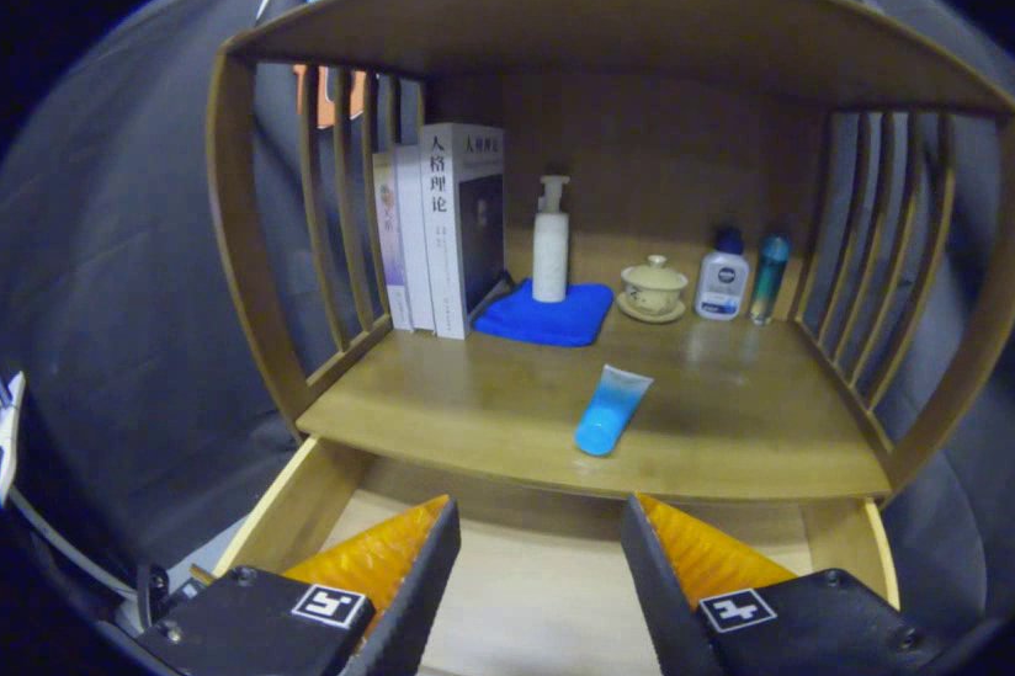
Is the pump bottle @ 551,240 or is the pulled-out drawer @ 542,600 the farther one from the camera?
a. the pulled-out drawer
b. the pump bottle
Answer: b.
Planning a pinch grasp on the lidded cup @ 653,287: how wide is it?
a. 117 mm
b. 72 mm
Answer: b.
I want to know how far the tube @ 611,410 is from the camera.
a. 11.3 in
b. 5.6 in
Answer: a.
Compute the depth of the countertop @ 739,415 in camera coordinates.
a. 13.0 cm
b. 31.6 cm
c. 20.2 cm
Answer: b.
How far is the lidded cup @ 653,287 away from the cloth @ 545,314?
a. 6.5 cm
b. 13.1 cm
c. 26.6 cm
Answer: b.
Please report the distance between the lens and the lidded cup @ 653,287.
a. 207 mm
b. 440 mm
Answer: b.
